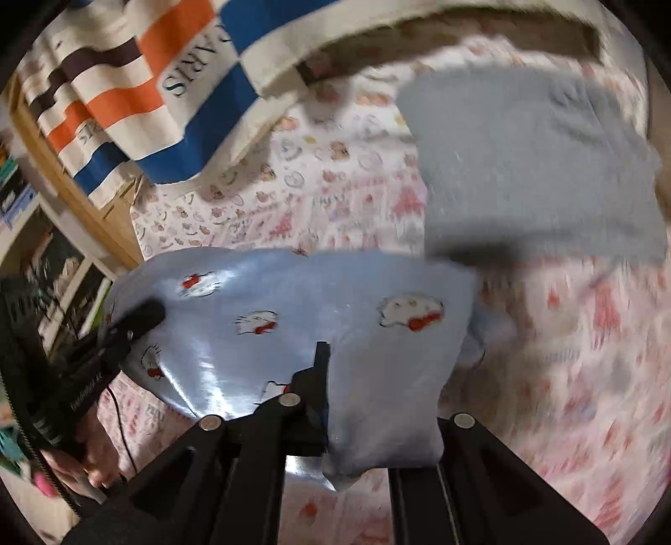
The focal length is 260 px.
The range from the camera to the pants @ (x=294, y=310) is 155 millimeters.
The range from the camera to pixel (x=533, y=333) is 143 millimeters.
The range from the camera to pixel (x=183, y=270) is 193 millimeters.
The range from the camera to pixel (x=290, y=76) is 225 millimeters.
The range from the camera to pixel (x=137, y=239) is 552 millimeters.
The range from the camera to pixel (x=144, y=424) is 233 millimeters.
